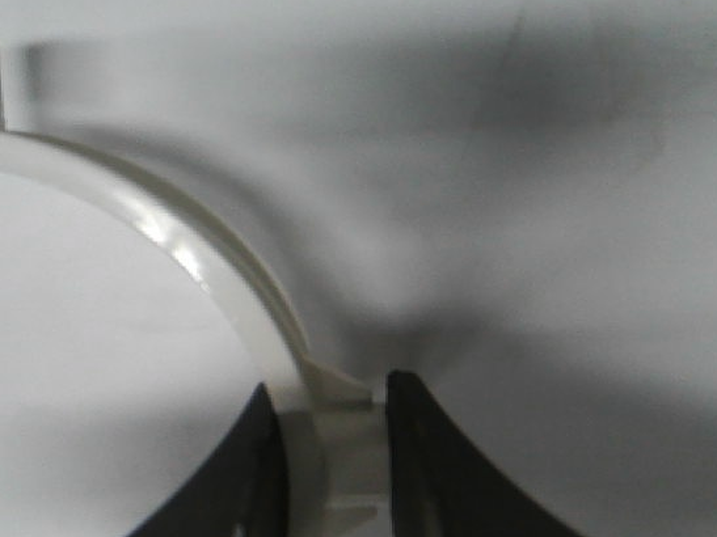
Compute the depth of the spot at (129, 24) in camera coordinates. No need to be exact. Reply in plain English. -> The camera is 12 centimetres from the spot at (129, 24).
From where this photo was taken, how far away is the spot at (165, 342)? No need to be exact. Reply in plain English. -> About 13 centimetres from the camera.
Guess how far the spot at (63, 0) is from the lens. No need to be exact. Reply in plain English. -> Estimated at 12 centimetres.
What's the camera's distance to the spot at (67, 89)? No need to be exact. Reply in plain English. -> Roughly 13 centimetres from the viewpoint.
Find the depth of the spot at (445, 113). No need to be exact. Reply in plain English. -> 13 centimetres or so.
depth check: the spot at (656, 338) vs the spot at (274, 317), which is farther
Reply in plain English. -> Looks like the spot at (656, 338).
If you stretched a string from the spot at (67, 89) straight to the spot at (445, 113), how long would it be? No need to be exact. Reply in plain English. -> They're about 7 centimetres apart.
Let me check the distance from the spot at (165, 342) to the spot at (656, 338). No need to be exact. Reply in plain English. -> Best guess: 10 centimetres.
